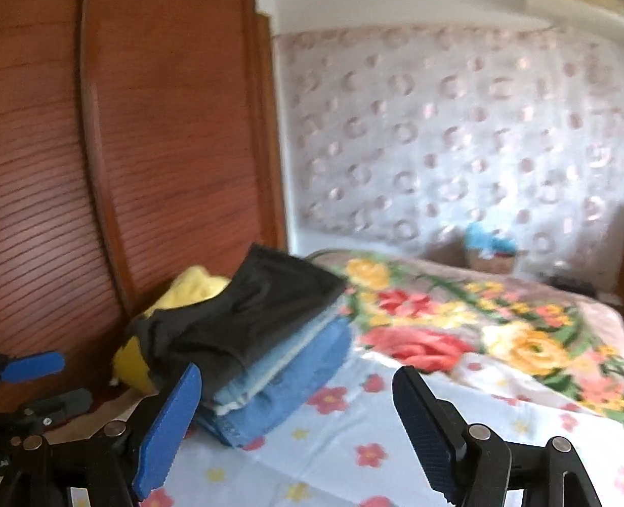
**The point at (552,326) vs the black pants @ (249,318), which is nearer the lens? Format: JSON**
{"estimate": "black pants @ (249,318)"}

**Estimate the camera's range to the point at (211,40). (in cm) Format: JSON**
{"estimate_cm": 87.5}

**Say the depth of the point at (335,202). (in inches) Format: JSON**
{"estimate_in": 86.8}

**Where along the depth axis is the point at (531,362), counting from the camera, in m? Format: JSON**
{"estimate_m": 0.722}

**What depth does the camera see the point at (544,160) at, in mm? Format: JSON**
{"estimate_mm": 1405}

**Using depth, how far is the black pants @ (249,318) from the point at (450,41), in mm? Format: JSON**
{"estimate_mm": 1958}

